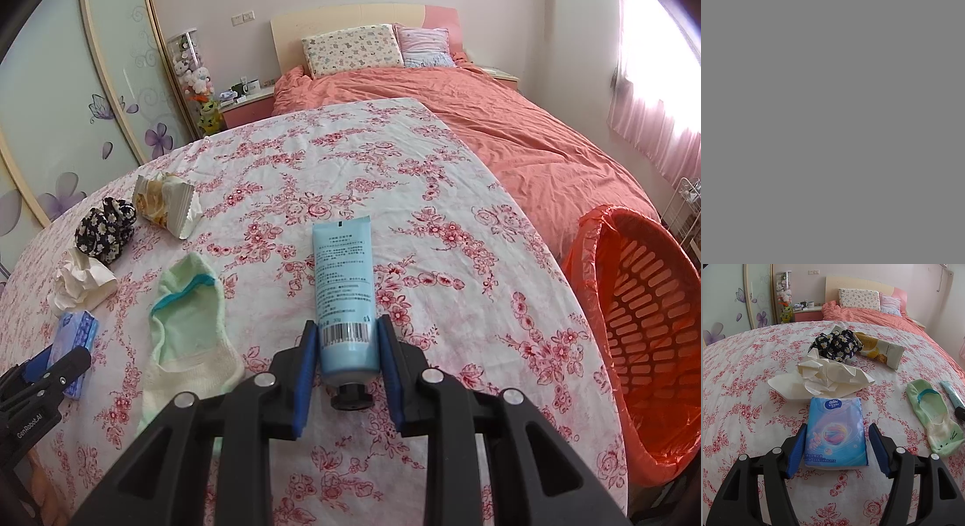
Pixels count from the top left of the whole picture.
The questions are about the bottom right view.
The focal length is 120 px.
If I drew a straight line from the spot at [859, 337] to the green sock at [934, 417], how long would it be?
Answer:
19.1cm.
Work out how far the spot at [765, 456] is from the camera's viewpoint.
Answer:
6.5cm.
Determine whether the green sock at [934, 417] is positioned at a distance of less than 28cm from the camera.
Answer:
Yes.
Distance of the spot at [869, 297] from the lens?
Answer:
145.2cm.
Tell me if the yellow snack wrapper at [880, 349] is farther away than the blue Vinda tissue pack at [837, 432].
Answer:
Yes.
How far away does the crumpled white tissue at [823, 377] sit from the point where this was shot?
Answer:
13.4cm.
